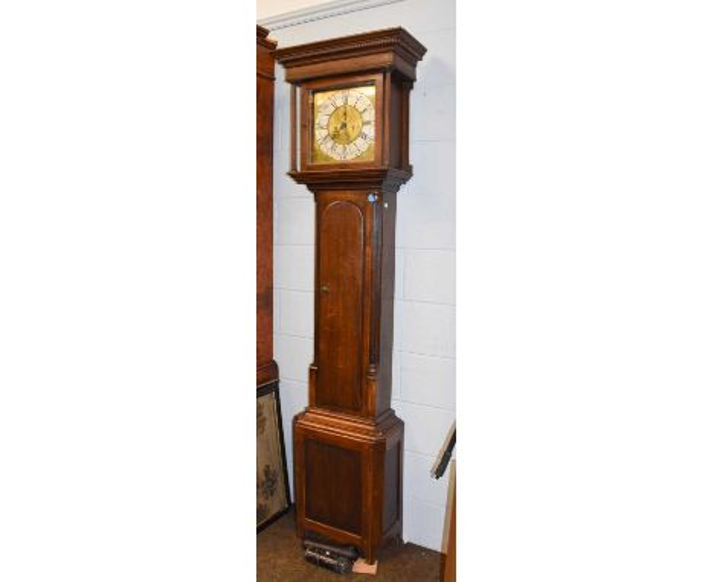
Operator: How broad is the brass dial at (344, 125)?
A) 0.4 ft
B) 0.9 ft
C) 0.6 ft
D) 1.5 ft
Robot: B) 0.9 ft
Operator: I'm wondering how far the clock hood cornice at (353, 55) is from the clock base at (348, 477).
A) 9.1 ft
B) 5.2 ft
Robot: B) 5.2 ft
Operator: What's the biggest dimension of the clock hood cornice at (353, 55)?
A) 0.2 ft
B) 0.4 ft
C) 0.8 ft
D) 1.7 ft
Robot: D) 1.7 ft
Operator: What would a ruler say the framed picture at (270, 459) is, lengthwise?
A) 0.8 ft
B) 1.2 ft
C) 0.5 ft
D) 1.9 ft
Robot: D) 1.9 ft
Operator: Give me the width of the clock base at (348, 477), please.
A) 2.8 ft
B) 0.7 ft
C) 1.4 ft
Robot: C) 1.4 ft
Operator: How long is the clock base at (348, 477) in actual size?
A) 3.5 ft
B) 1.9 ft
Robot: B) 1.9 ft
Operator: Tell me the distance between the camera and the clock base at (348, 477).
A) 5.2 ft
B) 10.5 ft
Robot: B) 10.5 ft
